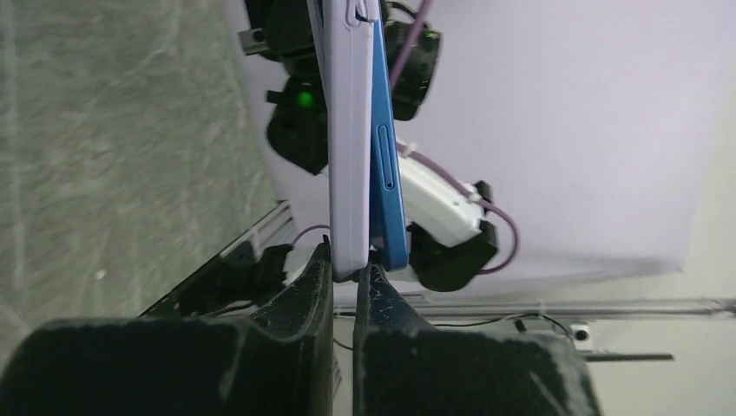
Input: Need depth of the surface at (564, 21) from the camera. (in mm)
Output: 649 mm
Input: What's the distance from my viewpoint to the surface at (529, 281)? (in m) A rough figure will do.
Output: 0.88 m
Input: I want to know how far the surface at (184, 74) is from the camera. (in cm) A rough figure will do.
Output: 58 cm
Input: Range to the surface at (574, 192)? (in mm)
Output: 781 mm
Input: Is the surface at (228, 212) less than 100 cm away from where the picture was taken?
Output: yes
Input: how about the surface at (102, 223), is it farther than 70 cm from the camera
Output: no
